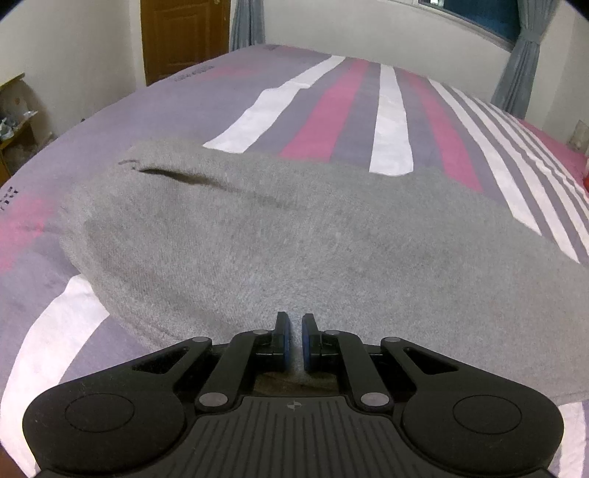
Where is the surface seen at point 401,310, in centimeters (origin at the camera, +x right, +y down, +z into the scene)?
(7.2, 3.6, 17.2)

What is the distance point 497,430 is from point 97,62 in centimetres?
248.0

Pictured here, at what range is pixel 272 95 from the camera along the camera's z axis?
442 mm

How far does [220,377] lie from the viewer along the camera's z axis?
7.1 centimetres

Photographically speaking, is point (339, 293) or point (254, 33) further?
point (254, 33)

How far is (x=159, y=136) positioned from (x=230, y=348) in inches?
13.06

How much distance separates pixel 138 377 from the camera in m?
0.064

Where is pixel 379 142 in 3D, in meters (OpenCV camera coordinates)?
(0.119, -0.159, 0.345)

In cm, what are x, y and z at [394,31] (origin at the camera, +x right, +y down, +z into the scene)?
(65.1, -146.0, 124.4)

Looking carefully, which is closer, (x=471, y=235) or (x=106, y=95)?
(x=471, y=235)

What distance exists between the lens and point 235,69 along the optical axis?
57.8 centimetres

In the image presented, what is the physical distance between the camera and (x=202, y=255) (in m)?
0.178

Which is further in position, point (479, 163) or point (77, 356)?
point (479, 163)

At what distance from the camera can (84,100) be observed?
53.80 inches

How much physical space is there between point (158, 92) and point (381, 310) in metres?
0.579

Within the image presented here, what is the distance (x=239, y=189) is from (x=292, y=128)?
195 mm

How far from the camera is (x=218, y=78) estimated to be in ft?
1.684

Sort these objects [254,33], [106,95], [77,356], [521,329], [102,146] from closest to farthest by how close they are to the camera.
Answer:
[77,356]
[521,329]
[102,146]
[254,33]
[106,95]

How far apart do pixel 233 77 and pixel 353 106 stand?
0.300m

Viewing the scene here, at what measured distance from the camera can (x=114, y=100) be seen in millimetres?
1660

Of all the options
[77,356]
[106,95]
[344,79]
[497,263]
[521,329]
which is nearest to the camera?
[77,356]

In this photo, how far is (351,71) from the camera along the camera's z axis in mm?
686

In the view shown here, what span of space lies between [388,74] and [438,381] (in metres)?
1.023
